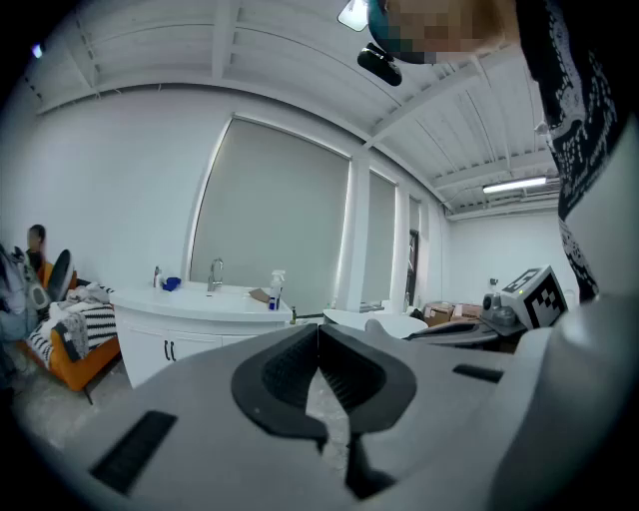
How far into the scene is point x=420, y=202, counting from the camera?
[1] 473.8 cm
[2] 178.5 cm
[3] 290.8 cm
3
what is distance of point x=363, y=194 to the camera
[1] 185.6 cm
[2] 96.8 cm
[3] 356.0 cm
1
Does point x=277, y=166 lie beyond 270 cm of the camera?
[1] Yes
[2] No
2
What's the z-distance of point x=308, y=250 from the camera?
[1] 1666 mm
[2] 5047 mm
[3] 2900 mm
1
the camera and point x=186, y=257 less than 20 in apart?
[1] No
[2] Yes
1
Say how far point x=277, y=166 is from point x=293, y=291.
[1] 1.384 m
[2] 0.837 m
1
